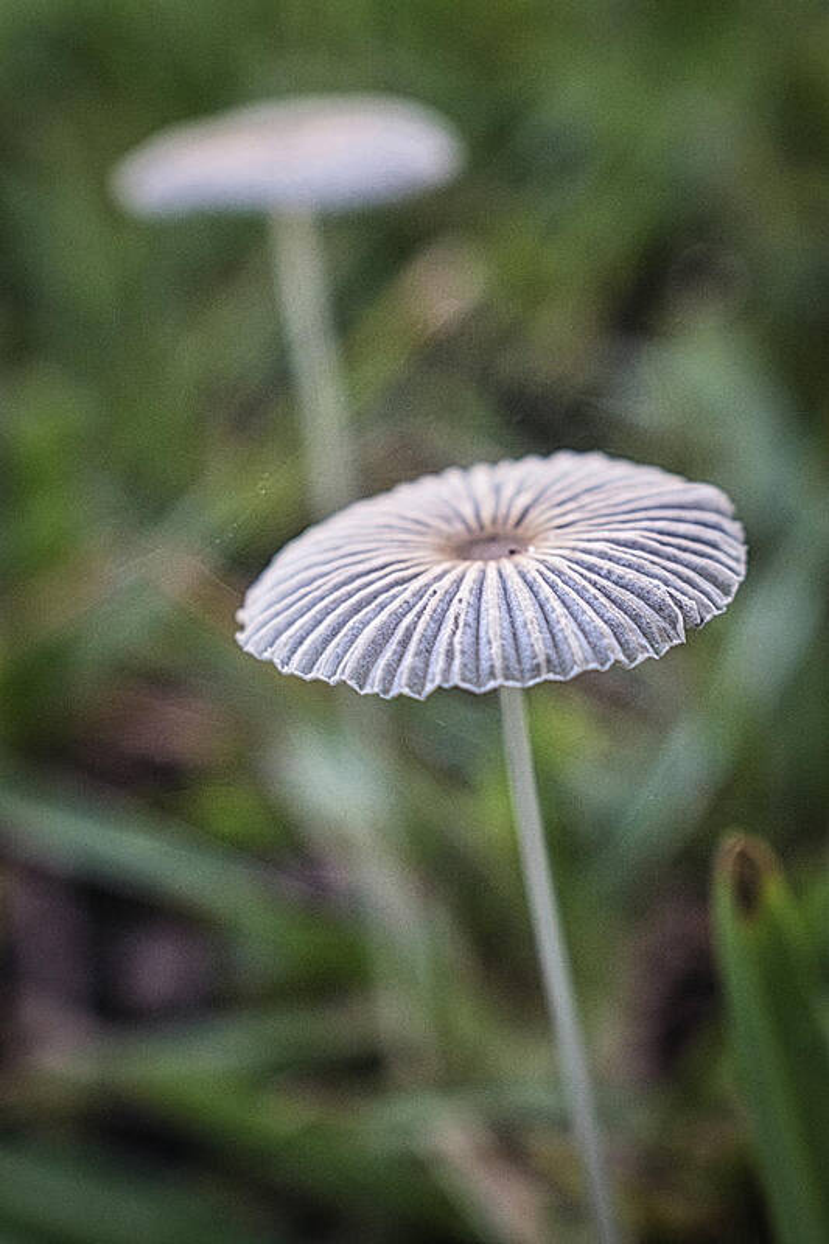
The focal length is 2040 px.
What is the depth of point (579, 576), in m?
0.067
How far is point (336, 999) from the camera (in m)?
0.112
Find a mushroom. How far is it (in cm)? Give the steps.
Pixel: (293, 195)
Endpoints: (283, 101), (333, 509)
Span in the image = √((333 - 283)² + (509 - 101)²) = 411 px
Physical span ≈ 2.5 cm
Depth = focal length · physical span / span in the image = 2040 · 2.5 / 411 = 12.4 cm
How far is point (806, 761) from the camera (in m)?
0.115
